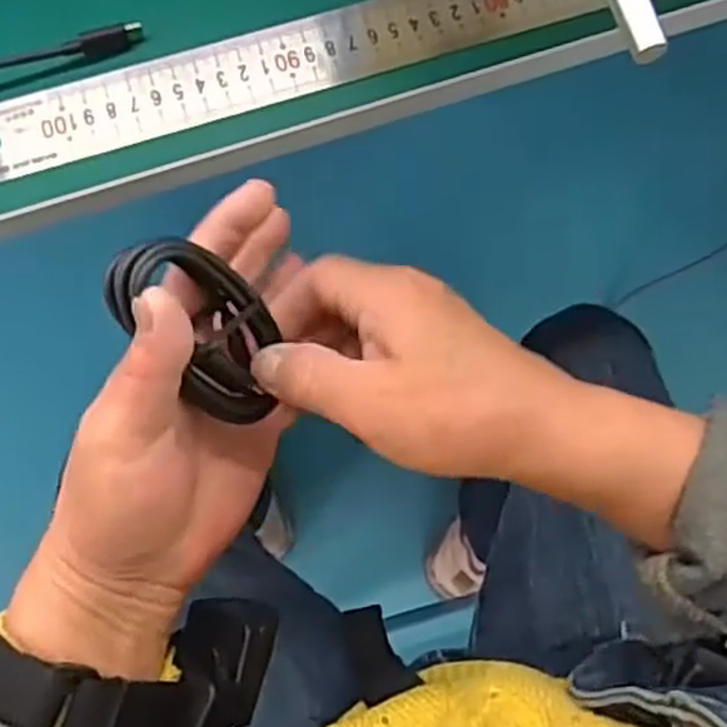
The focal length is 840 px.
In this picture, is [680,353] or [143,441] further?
[680,353]

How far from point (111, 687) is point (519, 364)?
0.166 m

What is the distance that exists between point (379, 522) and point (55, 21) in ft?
2.517

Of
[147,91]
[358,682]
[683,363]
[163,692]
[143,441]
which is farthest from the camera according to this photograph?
[683,363]

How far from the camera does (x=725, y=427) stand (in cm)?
27.3

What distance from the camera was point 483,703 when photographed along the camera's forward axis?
0.295 metres

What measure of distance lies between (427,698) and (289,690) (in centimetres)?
17.8

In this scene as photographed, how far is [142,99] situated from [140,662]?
0.748 ft

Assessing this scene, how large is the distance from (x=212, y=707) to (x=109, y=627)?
0.049 meters

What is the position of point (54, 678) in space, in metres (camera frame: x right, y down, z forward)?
(-0.095, 0.096, 0.275)

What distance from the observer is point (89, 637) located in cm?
28.5

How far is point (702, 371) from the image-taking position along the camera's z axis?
1412 millimetres

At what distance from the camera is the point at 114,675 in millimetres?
289

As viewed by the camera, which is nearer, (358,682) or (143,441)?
(143,441)

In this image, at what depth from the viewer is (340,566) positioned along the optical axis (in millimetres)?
1052

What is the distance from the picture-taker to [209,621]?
0.331 meters

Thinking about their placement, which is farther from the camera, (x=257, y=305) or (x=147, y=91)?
(x=147, y=91)

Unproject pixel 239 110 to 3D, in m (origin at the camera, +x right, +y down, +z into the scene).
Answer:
(-0.054, -0.112, 0.364)

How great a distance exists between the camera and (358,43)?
36.9 centimetres

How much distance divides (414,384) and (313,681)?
0.281 meters

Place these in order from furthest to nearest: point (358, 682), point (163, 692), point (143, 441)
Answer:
point (358, 682)
point (163, 692)
point (143, 441)

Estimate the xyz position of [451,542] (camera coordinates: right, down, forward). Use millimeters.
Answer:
(103, 204, 986)

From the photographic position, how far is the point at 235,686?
0.321 m
